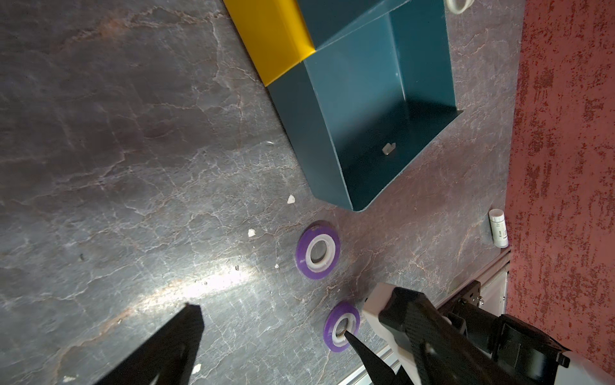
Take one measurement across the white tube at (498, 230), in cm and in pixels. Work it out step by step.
Physical size ~ 9.7 cm
Endpoints: (495, 208), (501, 248)
Size in the image = sqrt((501 - 495)**2 + (248 - 208)**2) = 40 px
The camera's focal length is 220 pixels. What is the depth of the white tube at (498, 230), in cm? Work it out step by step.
Distance = focal length * physical size / size in the image = 220 * 9.7 / 40 = 53.4 cm
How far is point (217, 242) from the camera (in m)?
0.182
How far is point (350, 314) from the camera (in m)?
0.270
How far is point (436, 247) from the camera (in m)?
0.382
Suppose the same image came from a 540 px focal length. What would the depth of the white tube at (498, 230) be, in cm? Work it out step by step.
Distance = focal length * physical size / size in the image = 540 * 9.7 / 40 = 130.9 cm
